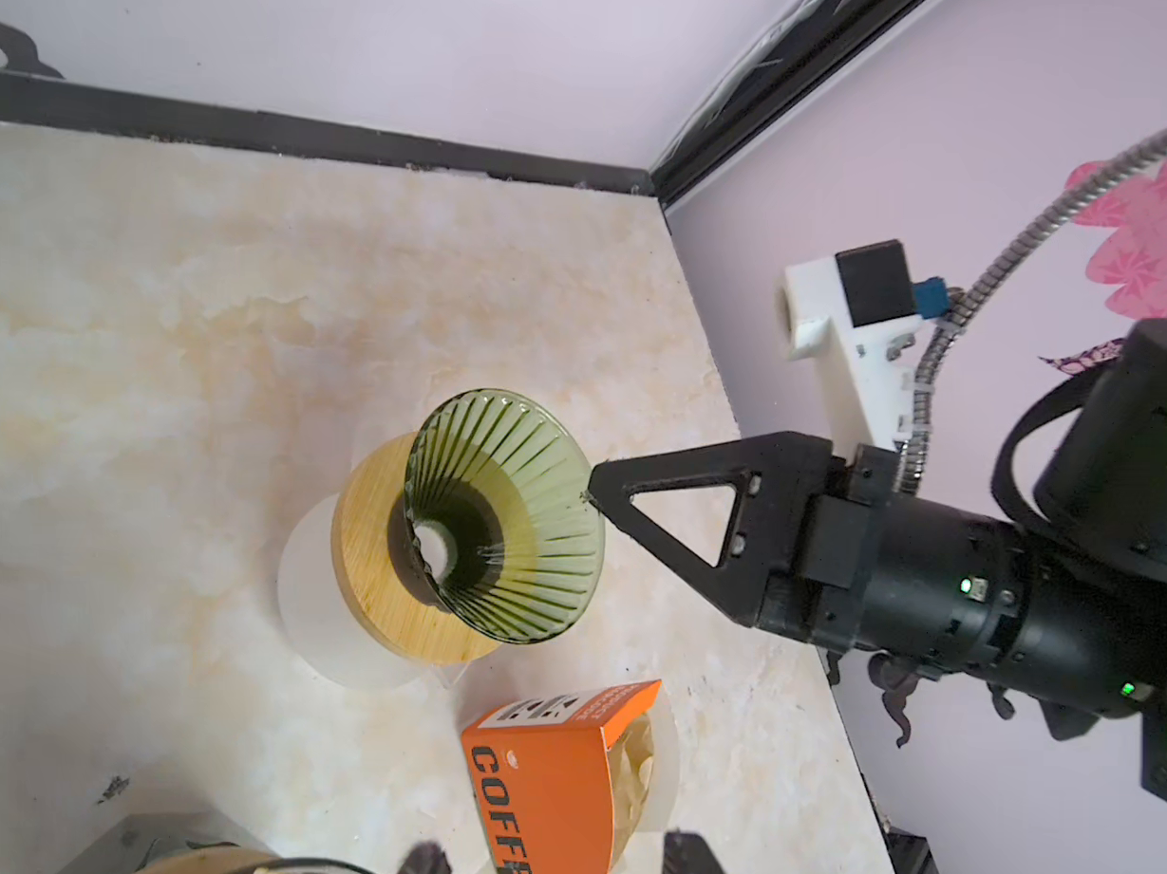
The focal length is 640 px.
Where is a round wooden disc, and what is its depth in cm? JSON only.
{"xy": [412, 626], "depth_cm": 26.7}
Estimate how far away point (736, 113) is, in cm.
62.9
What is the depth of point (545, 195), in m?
0.545
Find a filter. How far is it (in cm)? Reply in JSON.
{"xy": [507, 528], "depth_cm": 29.8}
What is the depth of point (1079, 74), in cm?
47.4
